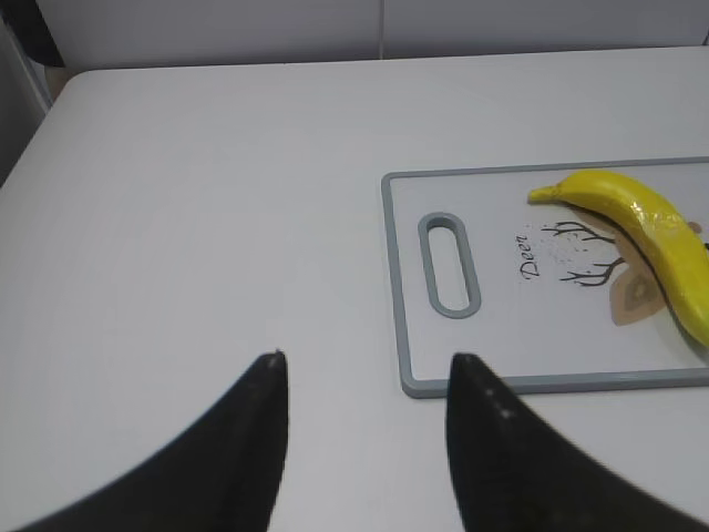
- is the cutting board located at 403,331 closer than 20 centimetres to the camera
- no
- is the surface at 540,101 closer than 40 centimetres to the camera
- no
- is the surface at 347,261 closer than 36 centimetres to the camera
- no
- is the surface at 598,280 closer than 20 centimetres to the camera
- no
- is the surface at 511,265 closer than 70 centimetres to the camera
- yes
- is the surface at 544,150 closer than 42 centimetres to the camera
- no
